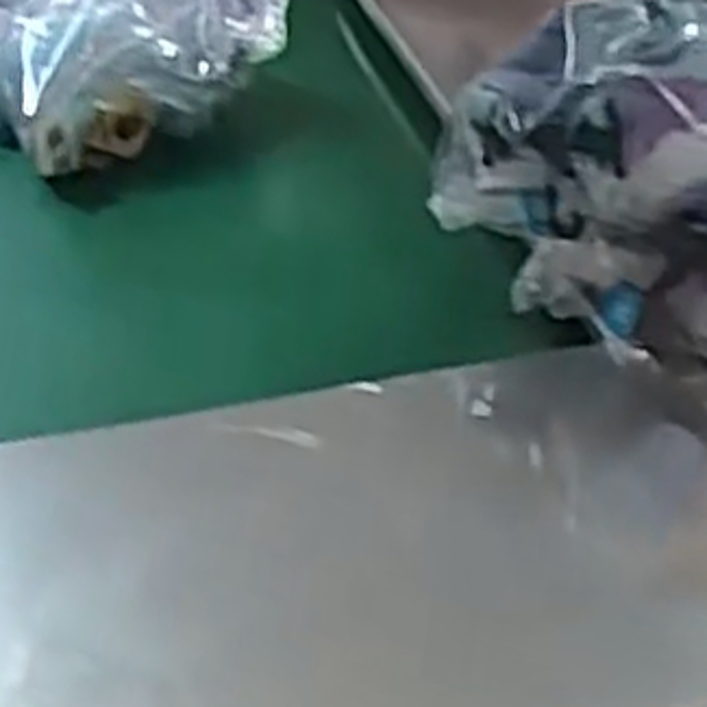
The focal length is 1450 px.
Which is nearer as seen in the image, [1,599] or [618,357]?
[1,599]

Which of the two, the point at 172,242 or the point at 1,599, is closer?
the point at 1,599

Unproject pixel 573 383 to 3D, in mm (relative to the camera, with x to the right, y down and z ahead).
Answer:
(106, 15, 715)

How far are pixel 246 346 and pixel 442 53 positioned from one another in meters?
0.669

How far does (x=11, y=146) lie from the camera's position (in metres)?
1.009

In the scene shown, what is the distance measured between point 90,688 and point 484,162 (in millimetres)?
353

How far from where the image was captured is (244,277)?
92.0cm

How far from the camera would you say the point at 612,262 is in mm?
751

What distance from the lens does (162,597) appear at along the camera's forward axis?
59.8cm

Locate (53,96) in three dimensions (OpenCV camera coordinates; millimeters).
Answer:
(-201, -171, 970)

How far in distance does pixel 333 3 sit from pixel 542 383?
60.3 cm

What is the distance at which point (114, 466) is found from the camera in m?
0.666

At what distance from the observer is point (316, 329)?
0.866 metres

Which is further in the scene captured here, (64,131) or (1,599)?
(64,131)

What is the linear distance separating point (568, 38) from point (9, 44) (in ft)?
1.373

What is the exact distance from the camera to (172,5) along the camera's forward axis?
0.993 meters

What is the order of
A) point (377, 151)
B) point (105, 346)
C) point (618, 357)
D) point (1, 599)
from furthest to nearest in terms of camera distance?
point (377, 151) > point (105, 346) > point (618, 357) > point (1, 599)

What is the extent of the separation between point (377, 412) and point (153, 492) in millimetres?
116

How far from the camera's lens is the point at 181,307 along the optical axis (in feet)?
2.952

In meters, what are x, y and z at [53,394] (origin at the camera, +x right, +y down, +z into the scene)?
(-0.198, 0.027, 0.948)

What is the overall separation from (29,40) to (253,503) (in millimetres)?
493

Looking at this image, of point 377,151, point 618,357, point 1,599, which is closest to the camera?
point 1,599

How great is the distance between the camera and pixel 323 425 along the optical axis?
2.246ft
